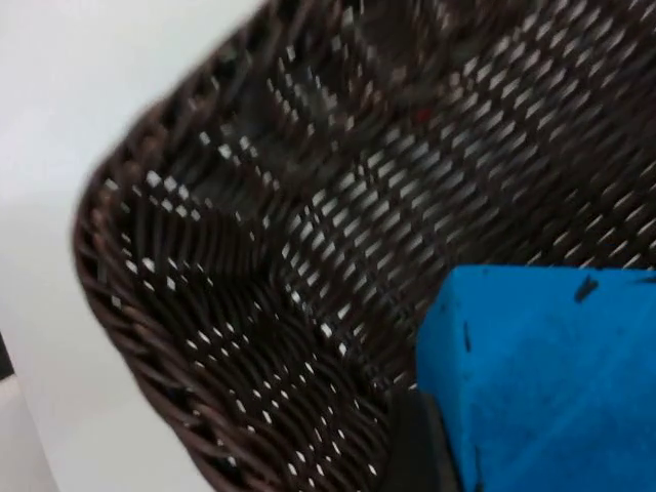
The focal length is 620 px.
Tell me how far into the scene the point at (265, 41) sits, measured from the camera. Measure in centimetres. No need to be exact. about 17 centimetres
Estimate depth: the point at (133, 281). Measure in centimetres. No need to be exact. about 18 centimetres
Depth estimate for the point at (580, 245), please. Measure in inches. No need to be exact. about 10 inches
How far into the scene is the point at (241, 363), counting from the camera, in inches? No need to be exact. about 8 inches
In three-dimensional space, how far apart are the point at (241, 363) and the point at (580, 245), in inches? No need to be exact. about 5 inches
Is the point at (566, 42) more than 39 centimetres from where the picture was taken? no
